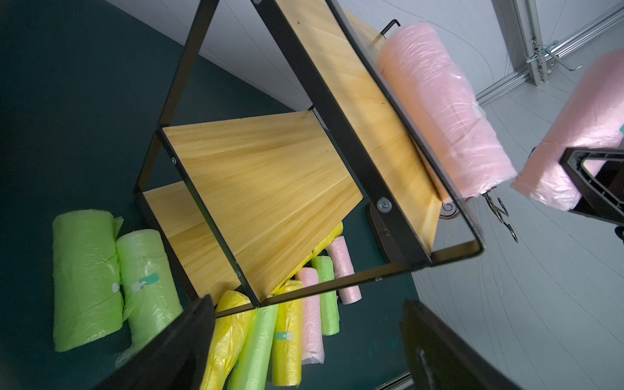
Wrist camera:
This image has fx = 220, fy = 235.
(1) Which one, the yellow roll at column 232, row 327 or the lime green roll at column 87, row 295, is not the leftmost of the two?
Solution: the yellow roll
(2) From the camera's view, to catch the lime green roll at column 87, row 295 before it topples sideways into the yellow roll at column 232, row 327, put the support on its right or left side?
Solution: right
